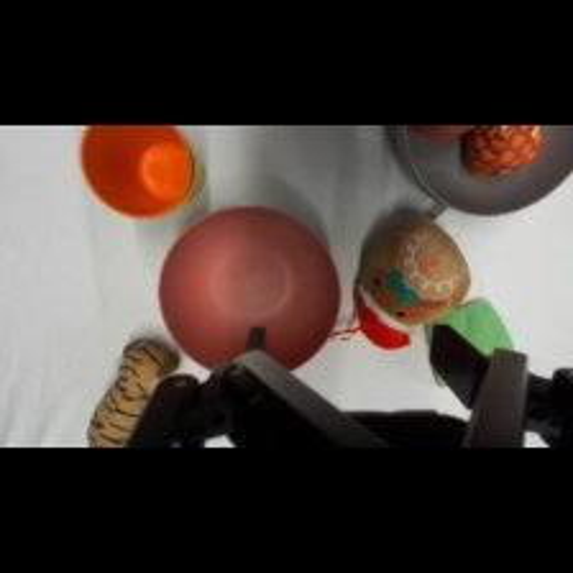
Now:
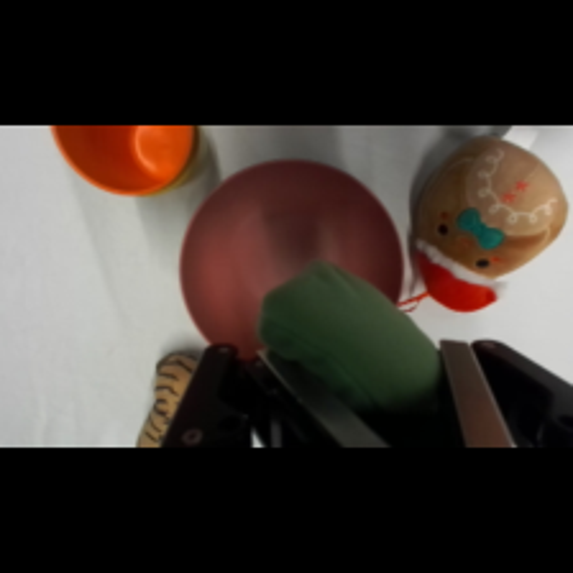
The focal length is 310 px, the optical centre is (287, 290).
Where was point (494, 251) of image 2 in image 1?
[409, 307]
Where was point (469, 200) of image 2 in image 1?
[397, 265]
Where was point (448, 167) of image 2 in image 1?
[389, 235]
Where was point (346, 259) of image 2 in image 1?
[301, 289]
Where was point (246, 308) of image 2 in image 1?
[211, 314]
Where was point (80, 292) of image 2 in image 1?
[69, 275]
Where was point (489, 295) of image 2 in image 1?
[404, 339]
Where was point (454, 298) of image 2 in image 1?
[378, 336]
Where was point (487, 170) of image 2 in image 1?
[413, 245]
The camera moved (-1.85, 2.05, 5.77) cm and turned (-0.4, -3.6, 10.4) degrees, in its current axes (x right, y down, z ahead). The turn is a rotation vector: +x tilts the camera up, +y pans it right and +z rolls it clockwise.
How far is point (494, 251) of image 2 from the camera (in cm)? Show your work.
Same point in image 1: (409, 307)
Lens distortion: small
Without the rotation = (409, 307) rotated by (0.4, 3.6, -10.4) degrees = (433, 281)
Disparity in x = 433 − 494 = -61 px
Pixels from centre = 433 − 287 = 146 px
Depth = (focal length × move right − pixels from centre × move ahead) / disparity = (310 × (-1.85) − 146 × 5.77) / (-61) = (-573.5 − 842.42) / (-61) = -1415.92 / (-61) = 23.2 cm
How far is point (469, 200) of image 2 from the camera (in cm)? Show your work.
Same point in image 1: (397, 265)
Lens distortion: small
Without the rotation = (397, 265) rotated by (0.4, 3.6, -10.4) degrees = (413, 240)
Disparity in x = 413 − 469 = -56 px
Pixels from centre = 413 − 287 = 126 px
Depth = (focal length × move right − pixels from centre × move ahead) / disparity = (310 × (-1.85) − 126 × 5.77) / (-56) = (-573.5 − 727.02) / (-56) = -1300.52 / (-56) = 23.2 cm
